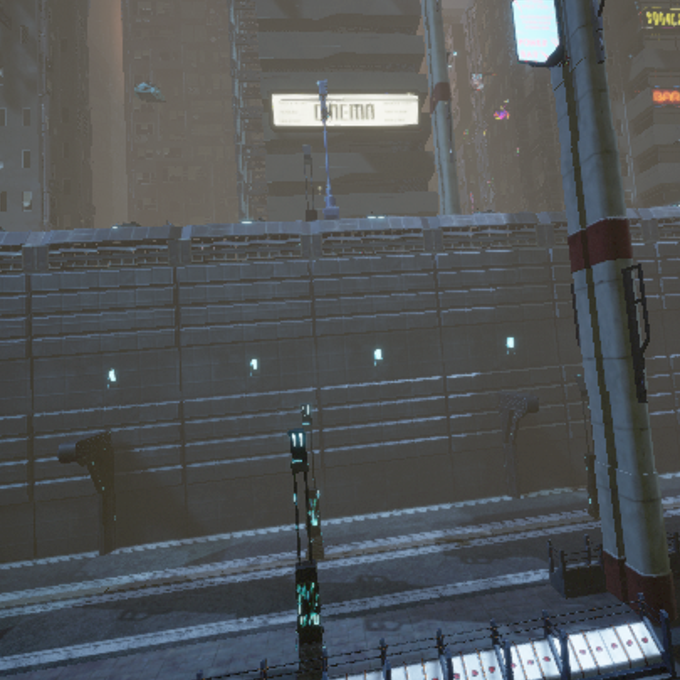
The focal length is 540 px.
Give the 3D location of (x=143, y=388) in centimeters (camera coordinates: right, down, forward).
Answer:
(-844, 201, 2537)

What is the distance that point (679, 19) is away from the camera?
36.5 meters

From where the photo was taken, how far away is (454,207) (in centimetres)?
2866

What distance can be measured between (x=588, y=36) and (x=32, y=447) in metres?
26.1

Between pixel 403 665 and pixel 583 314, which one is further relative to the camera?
pixel 583 314

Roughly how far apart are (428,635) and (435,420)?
12.2 meters

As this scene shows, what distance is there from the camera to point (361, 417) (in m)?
25.4

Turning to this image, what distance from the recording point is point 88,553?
81.4 ft

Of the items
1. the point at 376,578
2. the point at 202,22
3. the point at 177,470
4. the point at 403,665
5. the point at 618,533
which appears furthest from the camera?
the point at 202,22

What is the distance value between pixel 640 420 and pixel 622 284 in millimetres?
3494

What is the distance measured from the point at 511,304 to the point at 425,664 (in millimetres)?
18100

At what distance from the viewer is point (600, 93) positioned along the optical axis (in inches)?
519

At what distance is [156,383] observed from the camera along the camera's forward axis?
83.3 ft

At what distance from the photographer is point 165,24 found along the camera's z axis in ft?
214

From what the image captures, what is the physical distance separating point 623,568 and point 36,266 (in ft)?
84.2

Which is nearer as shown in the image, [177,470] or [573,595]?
[573,595]

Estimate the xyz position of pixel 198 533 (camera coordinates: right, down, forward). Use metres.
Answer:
(-5.92, 8.29, 25.22)

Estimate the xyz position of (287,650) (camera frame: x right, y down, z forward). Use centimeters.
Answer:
(-118, 773, 1442)

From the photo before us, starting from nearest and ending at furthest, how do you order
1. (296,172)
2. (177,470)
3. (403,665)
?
(403,665) < (177,470) < (296,172)

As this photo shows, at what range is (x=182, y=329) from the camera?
25299 mm

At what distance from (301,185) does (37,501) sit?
24.2m

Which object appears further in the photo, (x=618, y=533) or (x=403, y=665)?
(x=618, y=533)

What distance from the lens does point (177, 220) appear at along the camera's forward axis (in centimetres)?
6457
